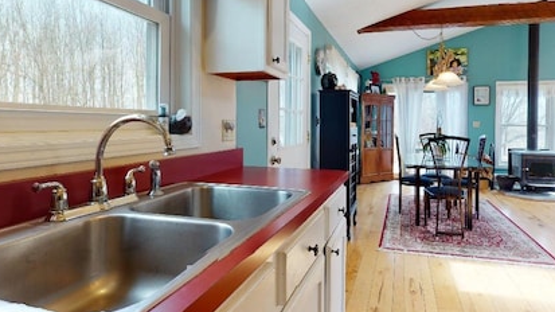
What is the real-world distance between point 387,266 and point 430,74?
464 cm

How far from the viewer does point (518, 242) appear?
2.86 metres

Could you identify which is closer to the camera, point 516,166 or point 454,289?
point 454,289

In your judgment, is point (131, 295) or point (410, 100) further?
point (410, 100)

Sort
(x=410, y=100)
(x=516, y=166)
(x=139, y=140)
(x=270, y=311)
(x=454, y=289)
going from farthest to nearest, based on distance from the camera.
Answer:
1. (x=410, y=100)
2. (x=516, y=166)
3. (x=454, y=289)
4. (x=139, y=140)
5. (x=270, y=311)

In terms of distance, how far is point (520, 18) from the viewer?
3.49 metres

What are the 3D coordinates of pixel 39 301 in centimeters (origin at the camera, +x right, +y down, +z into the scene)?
(-47, 29, 78)

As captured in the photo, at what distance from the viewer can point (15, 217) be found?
0.85 meters

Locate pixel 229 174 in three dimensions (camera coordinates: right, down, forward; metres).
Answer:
(-0.20, 0.07, 1.54)

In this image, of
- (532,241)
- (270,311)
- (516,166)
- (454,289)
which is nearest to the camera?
(270,311)

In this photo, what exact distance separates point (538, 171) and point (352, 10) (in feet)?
12.7

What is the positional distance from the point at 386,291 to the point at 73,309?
1.89 meters

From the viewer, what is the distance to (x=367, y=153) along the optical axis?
5.49 metres

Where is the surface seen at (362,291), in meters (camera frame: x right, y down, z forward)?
(0.58, 0.88, 2.21)

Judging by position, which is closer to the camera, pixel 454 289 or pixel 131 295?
pixel 131 295

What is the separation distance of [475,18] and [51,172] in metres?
4.45

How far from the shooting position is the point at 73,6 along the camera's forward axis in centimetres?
105

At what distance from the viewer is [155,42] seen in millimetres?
1341

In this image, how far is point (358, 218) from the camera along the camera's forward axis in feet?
12.5

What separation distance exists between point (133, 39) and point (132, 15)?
0.28 ft

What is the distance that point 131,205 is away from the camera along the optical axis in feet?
3.36

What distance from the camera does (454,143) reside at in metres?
5.61

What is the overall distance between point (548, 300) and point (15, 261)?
103 inches
